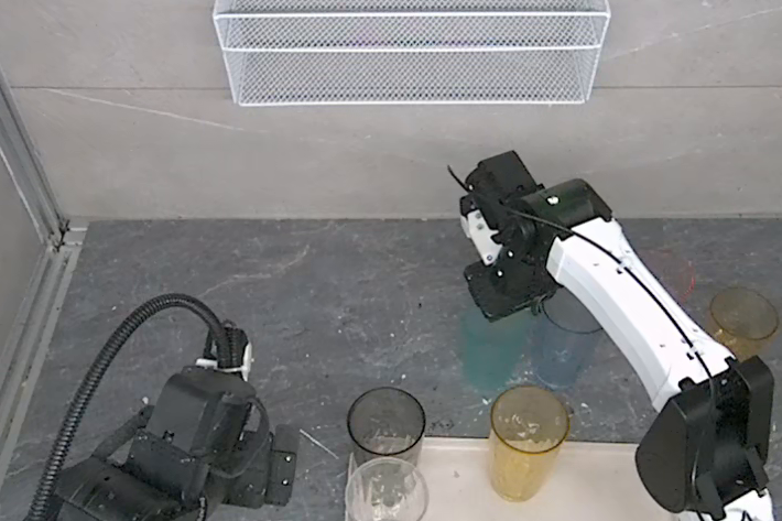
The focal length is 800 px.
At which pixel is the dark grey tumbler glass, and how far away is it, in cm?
(382, 423), 85.8 cm
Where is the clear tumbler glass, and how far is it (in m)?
(388, 496), 0.870 m
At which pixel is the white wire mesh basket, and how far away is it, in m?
(391, 47), 0.958 m
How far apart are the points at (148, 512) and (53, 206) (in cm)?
87.1
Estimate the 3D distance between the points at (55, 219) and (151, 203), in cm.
15.0
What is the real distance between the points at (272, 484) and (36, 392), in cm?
49.9
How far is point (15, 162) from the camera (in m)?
1.143
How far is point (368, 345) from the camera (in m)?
1.093
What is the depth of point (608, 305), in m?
0.698
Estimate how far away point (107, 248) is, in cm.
120.8
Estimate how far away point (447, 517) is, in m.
0.925
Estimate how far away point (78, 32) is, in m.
1.026
